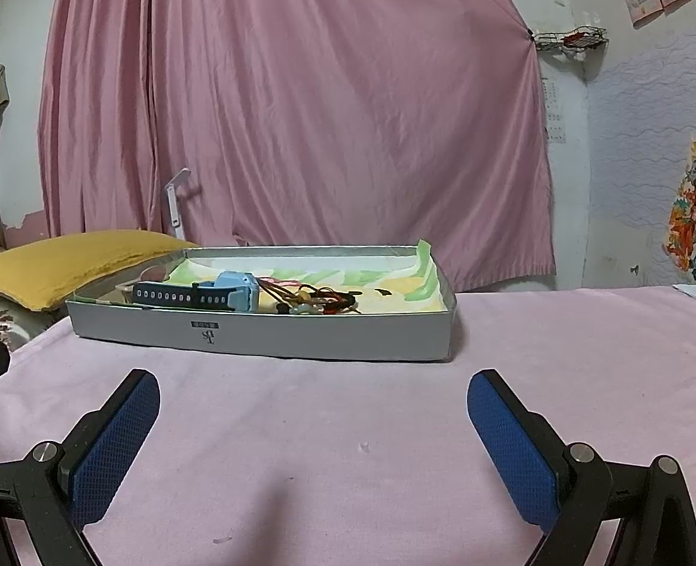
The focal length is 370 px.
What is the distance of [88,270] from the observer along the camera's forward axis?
0.571 metres

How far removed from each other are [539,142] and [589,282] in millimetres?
602

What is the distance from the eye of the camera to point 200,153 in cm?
139.6

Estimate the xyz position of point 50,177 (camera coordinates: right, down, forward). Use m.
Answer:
(-1.594, -0.564, 1.444)

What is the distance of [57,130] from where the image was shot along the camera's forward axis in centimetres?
136.8

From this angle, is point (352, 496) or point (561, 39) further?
point (561, 39)

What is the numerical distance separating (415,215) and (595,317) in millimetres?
1084

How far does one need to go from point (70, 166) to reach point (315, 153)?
4.356 ft

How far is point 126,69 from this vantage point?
4.000ft

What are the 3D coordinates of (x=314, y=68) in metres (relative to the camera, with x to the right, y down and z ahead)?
(-0.110, -0.794, 1.196)

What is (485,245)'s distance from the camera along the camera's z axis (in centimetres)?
133.0

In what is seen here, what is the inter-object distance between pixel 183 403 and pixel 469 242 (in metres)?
1.291

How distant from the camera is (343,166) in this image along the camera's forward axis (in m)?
1.318

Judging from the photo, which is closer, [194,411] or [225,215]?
[194,411]

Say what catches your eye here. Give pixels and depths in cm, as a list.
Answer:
- bedspread [338,463]: 16.6 cm
- shallow grey box [308,338]: 25.3 cm
- light-blue watch [236,293]: 29.3 cm

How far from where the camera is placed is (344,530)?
0.126 m

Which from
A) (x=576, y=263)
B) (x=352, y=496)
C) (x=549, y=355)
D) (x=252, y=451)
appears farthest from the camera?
(x=576, y=263)

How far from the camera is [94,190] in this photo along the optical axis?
4.887 feet
